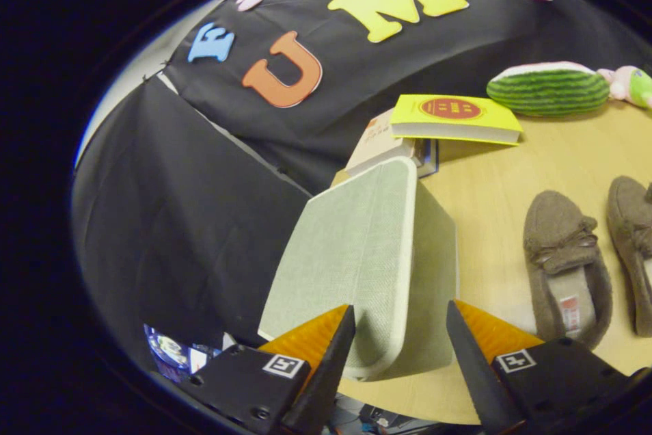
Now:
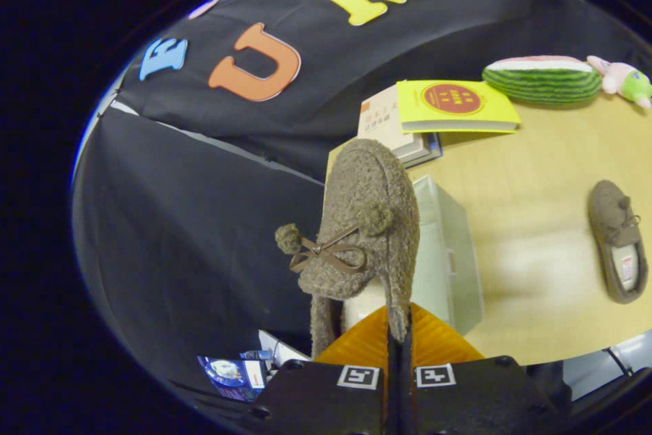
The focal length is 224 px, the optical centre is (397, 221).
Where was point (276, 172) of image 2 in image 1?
[284, 183]
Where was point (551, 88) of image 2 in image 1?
[553, 91]
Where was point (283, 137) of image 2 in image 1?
[297, 149]
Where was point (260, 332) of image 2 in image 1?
[225, 335]
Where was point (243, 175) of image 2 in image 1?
[251, 178]
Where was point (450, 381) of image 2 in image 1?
on the gripper
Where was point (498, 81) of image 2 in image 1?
[499, 92]
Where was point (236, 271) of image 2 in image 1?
[218, 268]
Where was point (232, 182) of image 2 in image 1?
[238, 181]
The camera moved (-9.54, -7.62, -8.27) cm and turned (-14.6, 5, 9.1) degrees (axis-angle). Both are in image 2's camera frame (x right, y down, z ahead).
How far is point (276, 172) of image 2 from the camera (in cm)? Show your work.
In image 1: (284, 183)
Lens distortion: too large to triangulate
Depth by eye ~ 91.7 cm
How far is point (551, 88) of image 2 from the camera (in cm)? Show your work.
In image 1: (553, 91)
Lens distortion: too large to triangulate
Depth by eye ~ 29.8 cm
